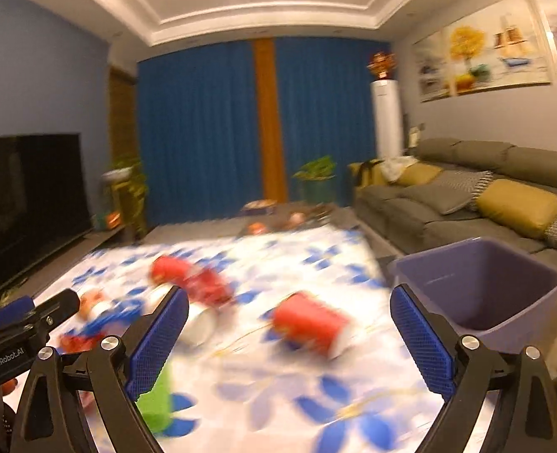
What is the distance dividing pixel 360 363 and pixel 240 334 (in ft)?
0.548

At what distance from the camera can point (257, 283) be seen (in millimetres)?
473

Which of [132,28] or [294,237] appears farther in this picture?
[132,28]

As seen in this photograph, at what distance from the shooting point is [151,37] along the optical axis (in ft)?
7.674

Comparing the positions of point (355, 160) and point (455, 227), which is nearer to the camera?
point (455, 227)

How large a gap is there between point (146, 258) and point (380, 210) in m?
1.998

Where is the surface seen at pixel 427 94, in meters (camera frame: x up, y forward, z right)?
(1.567, 2.411, 1.765)

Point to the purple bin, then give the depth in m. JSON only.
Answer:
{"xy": [482, 281], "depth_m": 0.384}

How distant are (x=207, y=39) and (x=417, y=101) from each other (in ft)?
9.313

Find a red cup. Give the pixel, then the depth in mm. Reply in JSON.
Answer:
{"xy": [311, 325], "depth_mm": 274}

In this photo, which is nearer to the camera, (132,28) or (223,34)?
(132,28)

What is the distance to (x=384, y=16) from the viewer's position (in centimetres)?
218.0

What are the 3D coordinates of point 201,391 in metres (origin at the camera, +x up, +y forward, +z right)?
(-0.186, 0.240, -0.088)

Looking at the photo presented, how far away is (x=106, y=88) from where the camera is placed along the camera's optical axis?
6.862 ft

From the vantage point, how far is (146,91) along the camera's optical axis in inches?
114.56

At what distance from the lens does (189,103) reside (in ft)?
9.882

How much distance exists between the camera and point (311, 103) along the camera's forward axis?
3.099 meters

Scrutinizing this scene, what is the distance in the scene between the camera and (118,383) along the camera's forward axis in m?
0.050

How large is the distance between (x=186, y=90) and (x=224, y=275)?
330.3 centimetres
